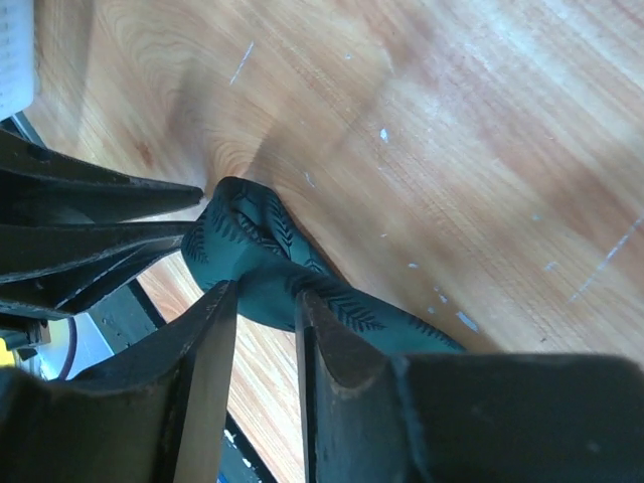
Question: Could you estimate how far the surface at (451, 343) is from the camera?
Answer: 15.7cm

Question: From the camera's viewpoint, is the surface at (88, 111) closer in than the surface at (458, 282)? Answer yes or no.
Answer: no

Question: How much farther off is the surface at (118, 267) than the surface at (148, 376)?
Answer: 13.8cm

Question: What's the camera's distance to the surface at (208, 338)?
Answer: 9.7cm

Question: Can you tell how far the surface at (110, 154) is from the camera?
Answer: 27.8cm

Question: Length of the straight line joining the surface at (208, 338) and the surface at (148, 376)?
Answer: 2.8cm

